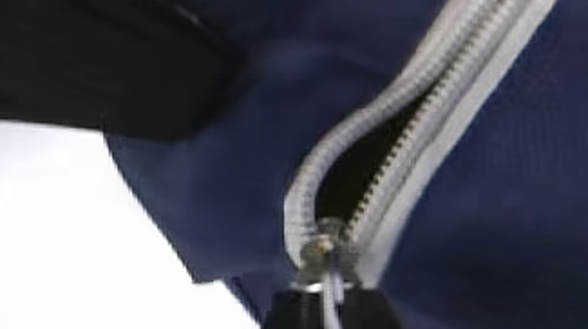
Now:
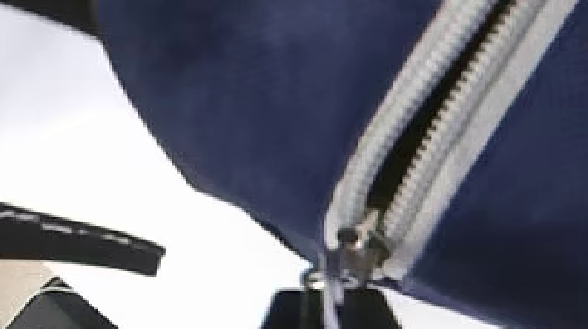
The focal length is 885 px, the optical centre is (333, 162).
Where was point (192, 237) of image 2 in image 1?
[176, 323]
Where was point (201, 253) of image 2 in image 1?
out of view
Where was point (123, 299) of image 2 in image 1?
out of view
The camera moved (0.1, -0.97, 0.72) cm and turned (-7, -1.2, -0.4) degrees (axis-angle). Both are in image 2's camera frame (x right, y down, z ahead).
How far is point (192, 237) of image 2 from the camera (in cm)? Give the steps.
In image 1: (176, 323)
Lens distortion: small
Corrected for the turn = (176, 323) rotated by (7, 1.2, 0.4) degrees = (196, 212)
Parallax in y = 212 - 237 = -25 px
Pixels from centre = 212 - 162 = 50 px
Depth = (focal length * move down - pixels from centre * move ahead) / parallax = (885 * (-0.97) - 50 * 0.72) / (-25) = (-858.45 - 36) / (-25) = -894.45 / (-25) = 35.8 cm
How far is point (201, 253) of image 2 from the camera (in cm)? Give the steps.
In image 1: out of view, so can't triangulate
Estimated depth ~ 35.1 cm
